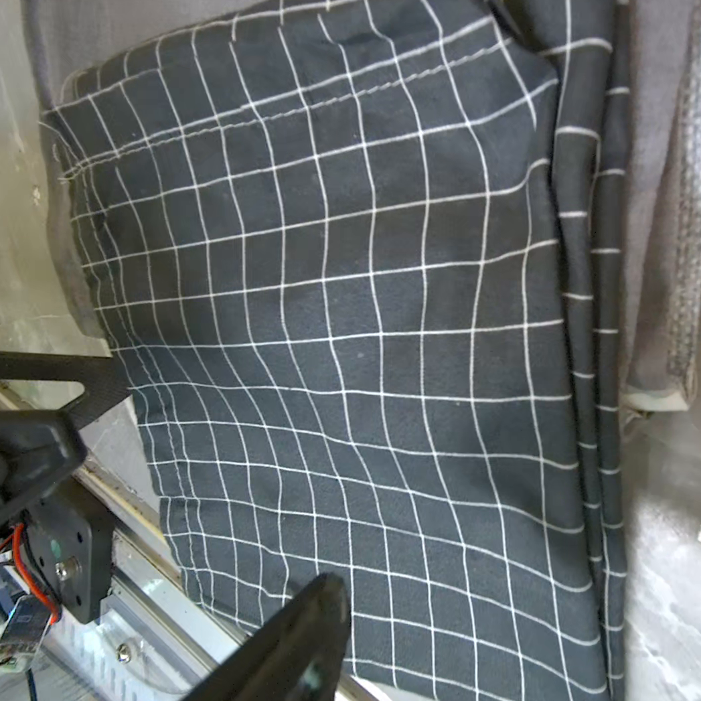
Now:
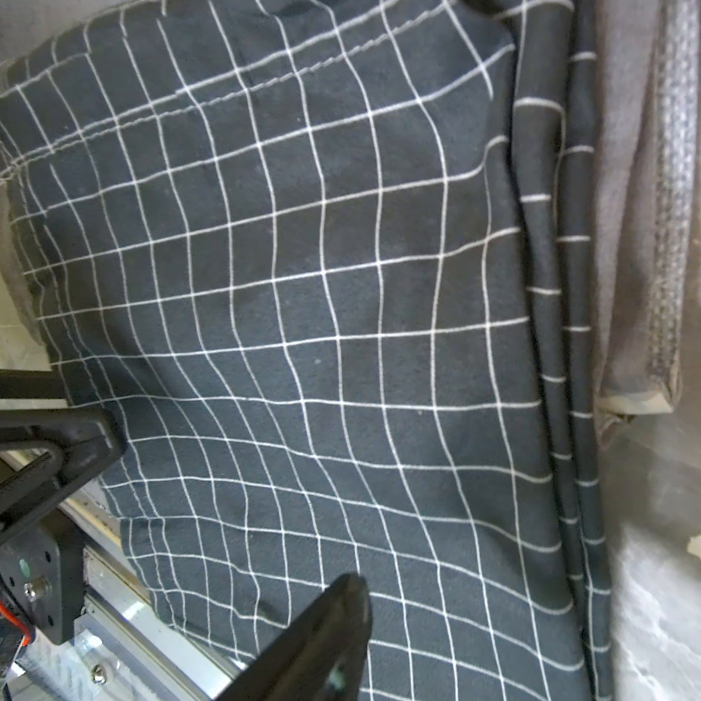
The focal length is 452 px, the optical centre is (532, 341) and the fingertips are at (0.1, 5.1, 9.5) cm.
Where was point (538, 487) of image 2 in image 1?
[566, 474]
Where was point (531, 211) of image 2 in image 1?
[569, 225]
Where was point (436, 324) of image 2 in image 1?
[476, 323]
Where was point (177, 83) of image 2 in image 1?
[243, 99]
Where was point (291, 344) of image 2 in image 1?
[337, 338]
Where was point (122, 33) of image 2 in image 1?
[193, 52]
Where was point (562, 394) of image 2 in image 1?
[590, 389]
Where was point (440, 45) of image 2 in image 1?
[493, 78]
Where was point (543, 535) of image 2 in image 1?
[569, 518]
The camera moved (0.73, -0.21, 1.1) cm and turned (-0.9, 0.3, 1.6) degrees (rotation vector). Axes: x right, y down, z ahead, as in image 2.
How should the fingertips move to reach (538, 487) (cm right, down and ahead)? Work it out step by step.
In image 1: (566, 474)
Lens distortion: small
Corrected for the turn = (566, 474) rotated by (0.9, -0.3, -1.6) degrees = (567, 465)
Shift in x = 567 - 538 = 29 px
Pixels from centre = 567 - 532 = 35 px
Depth = (focal length · move right - pixels from centre · move ahead) / shift = (452 · 0.73 - 35 · 1.1) / 29 = (329.96 - 38.5) / 29 = 291.46 / 29 = 10.1 cm
Right of the camera ≈ 0.1 cm
Down from the camera ≈ 3.1 cm
Offset = (right, down, depth) - fingertips = (0.1, 3.1, 10.1) - (0.1, 5.1, 9.5) = (0.0, -2.0, 0.6) cm
Is that point where the fingertips would close? maybe
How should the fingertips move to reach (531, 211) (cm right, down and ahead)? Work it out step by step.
In image 1: (569, 225)
Lens distortion: small
Corrected for the turn = (569, 225) rotated by (0.9, -0.3, -1.6) degrees = (563, 216)
Shift in x = 563 - 531 = 32 px
Pixels from centre = 563 - 532 = 31 px
Depth = (focal length · move right - pixels from centre · move ahead) / shift = (452 · 0.73 - 31 · 1.1) / 32 = (329.96 - 34.1) / 32 = 295.86 / 32 = 9.2 cm
Right of the camera ≈ 0.0 cm
Down from the camera ≈ -2.5 cm
Offset = (right, down, depth) - fingertips = (0.0, -2.5, 9.2) - (0.1, 5.1, 9.5) = (-0.1, -7.6, -0.3) cm
Is that point where the fingertips would close? no
